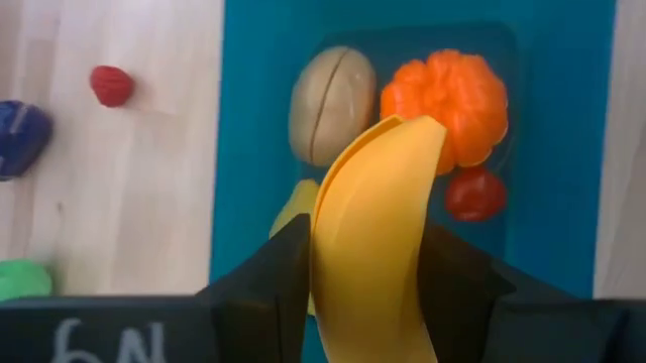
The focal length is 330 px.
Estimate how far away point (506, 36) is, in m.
0.16
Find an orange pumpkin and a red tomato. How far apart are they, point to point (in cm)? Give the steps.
Orange pumpkin: pixel (449, 89), depth: about 13.1 cm
Red tomato: pixel (476, 193), depth: about 14.4 cm
Offset in the image plane: about 4.5 cm
Depth offset = 14.4 - 13.1 = 1.3 cm
Total distance = sqrt(offset in the image plane^2 + depth offset^2) = sqrt(4.5^2 + 1.3^2) = 4.7 cm
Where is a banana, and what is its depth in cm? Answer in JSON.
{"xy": [368, 220], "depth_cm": 7.8}
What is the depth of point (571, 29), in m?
0.12
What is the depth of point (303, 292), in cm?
8.6
